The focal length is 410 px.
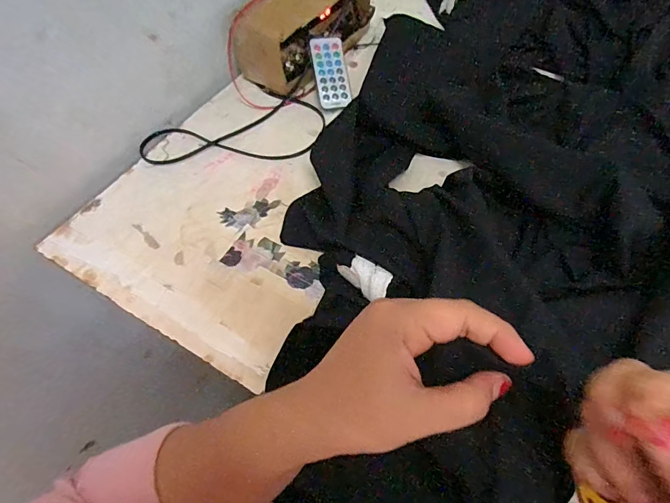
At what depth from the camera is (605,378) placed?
0.511ft

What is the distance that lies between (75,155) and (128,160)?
0.05 m

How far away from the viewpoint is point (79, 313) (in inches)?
21.23

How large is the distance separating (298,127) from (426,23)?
26.3 centimetres

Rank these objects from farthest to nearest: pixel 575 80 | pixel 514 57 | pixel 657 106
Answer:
pixel 514 57, pixel 575 80, pixel 657 106

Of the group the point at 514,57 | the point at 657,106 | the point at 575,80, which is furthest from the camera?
the point at 514,57

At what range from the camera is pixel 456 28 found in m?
0.57

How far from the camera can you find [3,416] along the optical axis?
1.674 ft

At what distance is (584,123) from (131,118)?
484 mm

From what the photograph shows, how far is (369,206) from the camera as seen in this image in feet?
1.25

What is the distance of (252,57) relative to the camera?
51.7 centimetres

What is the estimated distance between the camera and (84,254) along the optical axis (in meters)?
0.43

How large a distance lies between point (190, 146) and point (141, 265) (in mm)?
154

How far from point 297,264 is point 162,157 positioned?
0.21 m

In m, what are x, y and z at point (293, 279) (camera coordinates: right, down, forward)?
(-0.037, 0.028, 0.403)

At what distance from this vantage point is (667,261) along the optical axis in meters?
0.30

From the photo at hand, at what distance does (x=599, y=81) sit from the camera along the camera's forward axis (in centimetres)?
45.3

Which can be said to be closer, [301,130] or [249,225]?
[249,225]

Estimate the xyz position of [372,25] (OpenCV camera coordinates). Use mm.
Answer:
(58, -315, 589)

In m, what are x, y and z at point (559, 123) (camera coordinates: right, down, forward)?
(0.244, -0.137, 0.422)

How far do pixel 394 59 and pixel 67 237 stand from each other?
1.392ft

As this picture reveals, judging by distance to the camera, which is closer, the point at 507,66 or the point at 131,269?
the point at 131,269
